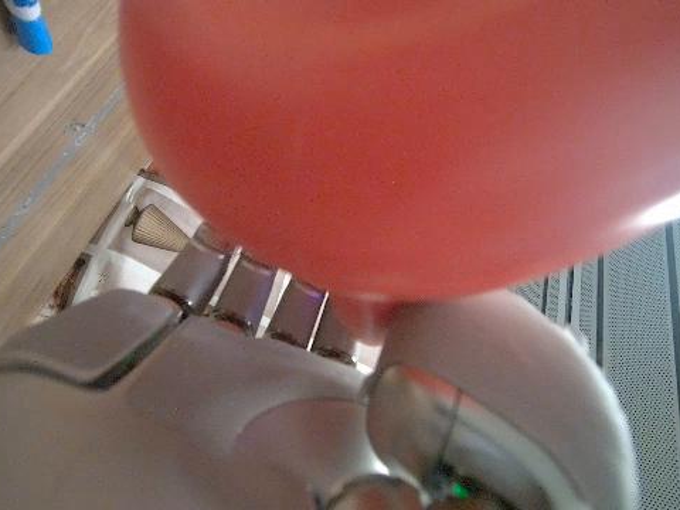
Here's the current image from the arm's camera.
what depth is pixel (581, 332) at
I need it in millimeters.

1378

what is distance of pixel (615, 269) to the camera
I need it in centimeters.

140.0

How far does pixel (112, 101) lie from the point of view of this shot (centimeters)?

34.9

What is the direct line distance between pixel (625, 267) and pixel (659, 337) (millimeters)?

274

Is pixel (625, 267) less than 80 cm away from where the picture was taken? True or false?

false

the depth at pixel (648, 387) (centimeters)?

119.7

